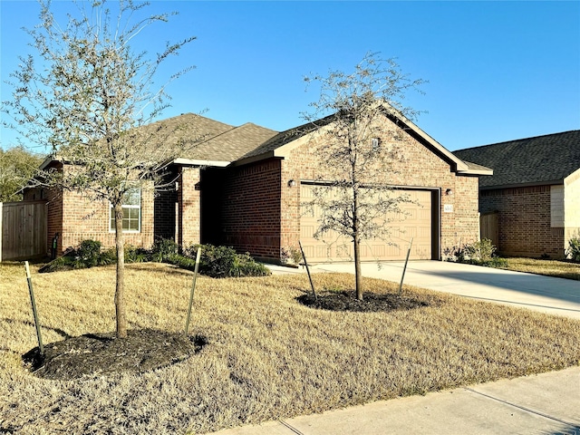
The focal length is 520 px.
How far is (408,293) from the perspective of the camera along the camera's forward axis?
33.3ft

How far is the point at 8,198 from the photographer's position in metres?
27.9

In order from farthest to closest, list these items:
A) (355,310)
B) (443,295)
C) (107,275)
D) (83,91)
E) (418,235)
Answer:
(418,235), (107,275), (443,295), (355,310), (83,91)

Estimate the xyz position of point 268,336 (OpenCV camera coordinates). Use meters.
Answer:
(-0.27, 1.50, 6.51)

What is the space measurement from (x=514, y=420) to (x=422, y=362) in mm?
1402

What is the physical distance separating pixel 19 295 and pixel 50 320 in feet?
8.71

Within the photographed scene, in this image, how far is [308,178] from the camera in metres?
15.2

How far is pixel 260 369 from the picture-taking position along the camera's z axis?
5176 mm

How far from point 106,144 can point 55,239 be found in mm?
11311

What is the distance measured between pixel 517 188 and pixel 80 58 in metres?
19.2

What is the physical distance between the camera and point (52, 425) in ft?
12.7

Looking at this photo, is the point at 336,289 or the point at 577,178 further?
the point at 577,178

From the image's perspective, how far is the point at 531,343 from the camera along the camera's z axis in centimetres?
648

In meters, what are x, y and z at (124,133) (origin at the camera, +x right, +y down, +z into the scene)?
(-1.86, -0.94, 5.82)

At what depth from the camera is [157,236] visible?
649 inches

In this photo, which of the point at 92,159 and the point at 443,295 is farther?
the point at 443,295

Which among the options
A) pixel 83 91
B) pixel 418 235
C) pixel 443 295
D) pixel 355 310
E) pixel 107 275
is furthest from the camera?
pixel 418 235

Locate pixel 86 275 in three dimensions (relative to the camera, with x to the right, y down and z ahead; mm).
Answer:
(-4758, 1346, 12086)

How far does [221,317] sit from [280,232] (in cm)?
714

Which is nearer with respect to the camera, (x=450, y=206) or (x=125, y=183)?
(x=125, y=183)

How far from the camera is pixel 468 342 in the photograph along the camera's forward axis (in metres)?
6.43

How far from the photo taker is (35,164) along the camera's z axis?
27.7 meters

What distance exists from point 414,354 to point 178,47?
449 cm
